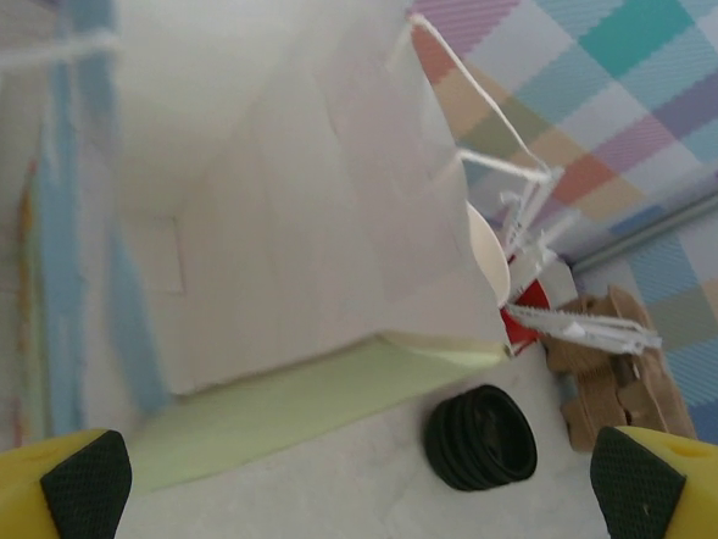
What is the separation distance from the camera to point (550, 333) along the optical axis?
18.03 inches

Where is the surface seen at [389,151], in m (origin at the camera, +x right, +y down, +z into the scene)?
(0.013, -0.049, 0.201)

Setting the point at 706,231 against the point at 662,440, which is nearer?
the point at 662,440

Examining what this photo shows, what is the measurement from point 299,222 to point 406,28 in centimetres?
10.7

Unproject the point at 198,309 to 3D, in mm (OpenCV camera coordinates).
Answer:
(-122, 30, 363)

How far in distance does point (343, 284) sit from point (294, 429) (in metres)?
0.07

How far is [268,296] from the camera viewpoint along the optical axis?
11.03 inches

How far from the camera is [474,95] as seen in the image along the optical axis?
22.74 inches

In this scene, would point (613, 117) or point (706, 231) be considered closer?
point (613, 117)

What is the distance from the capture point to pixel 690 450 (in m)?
0.08

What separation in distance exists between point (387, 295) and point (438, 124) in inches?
2.74

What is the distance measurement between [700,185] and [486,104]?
1.390 feet

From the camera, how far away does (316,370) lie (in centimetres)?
11.8

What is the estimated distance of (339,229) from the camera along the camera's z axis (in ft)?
0.74

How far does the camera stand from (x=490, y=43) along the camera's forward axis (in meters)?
0.52

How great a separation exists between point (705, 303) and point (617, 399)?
0.31 metres

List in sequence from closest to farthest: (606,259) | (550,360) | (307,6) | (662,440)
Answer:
(662,440)
(307,6)
(550,360)
(606,259)

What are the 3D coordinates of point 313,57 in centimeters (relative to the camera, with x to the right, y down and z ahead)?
(-2.4, -11.3, 25.4)

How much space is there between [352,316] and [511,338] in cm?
30.6

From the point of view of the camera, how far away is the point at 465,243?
6.48 inches

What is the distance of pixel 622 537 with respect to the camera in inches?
3.32

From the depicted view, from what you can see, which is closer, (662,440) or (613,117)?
(662,440)

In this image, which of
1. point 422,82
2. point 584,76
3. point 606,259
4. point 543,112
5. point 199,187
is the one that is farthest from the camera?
point 606,259
